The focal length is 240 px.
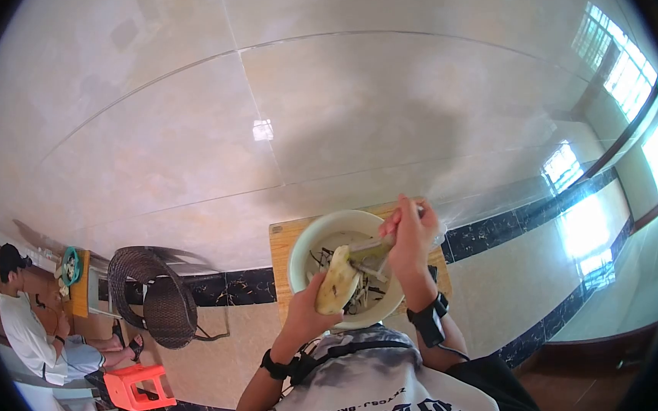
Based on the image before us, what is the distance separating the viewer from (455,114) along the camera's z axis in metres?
0.472

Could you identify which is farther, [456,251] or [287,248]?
[456,251]

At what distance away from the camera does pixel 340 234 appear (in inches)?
30.69

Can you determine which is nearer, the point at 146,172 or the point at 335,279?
the point at 335,279

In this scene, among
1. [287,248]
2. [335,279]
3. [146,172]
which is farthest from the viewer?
[287,248]

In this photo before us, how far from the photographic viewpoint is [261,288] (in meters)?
1.512

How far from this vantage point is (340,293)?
388mm

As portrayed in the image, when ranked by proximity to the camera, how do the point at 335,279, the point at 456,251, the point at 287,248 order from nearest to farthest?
the point at 335,279, the point at 287,248, the point at 456,251

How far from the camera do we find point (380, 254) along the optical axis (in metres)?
0.384

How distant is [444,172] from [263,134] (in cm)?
63.0

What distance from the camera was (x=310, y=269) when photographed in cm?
77.0

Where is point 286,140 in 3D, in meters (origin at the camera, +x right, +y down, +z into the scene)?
(-0.089, -0.135, 0.473)

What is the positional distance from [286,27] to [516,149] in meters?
0.899

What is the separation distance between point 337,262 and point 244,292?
1357 millimetres

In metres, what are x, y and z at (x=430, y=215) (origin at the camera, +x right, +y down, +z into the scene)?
(0.165, 0.017, 0.359)

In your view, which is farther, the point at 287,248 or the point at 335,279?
the point at 287,248

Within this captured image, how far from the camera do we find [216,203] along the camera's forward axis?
0.628 meters

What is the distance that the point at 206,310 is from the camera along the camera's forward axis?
1.415 meters

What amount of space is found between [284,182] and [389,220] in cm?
33.7

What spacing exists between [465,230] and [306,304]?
1736 mm

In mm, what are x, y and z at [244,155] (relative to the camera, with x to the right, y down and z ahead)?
(-183, -108, 484)

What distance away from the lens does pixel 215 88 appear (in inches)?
12.54

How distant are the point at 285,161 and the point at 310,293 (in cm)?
30.2
